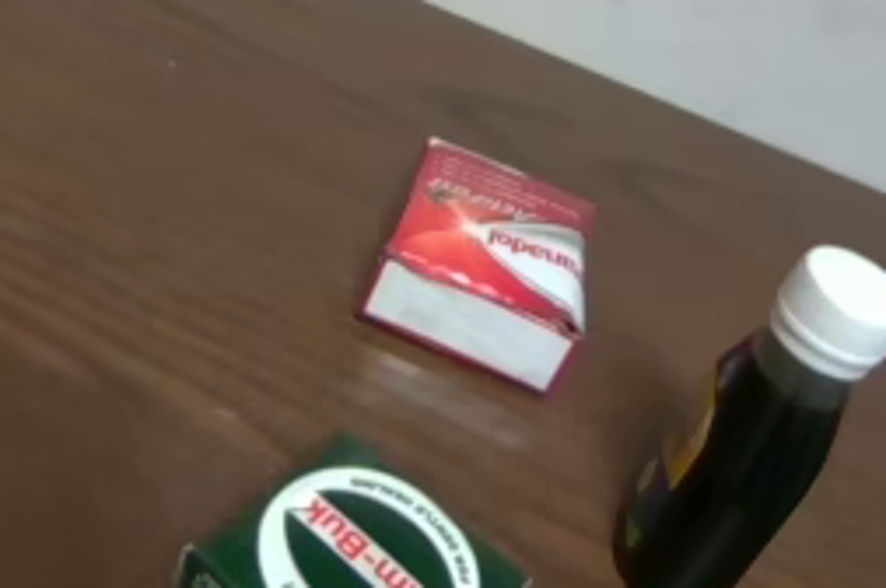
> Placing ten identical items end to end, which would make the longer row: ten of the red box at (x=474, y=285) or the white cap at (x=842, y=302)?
The red box.
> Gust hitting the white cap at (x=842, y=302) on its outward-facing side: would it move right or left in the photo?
Left.
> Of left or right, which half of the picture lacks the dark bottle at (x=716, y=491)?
Left.
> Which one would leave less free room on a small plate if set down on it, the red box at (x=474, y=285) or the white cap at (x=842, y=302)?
The red box.
